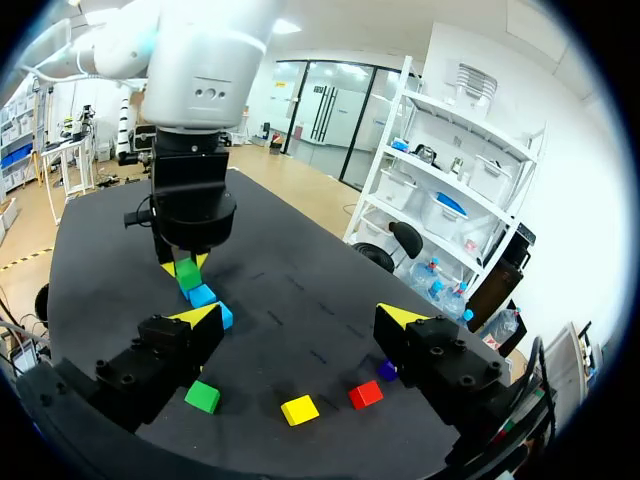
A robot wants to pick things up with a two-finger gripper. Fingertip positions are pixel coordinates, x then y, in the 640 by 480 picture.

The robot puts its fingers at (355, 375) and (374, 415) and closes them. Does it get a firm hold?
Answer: Yes

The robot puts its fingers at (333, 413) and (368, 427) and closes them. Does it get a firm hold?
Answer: No

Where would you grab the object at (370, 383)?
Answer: [[345, 389], [378, 402]]

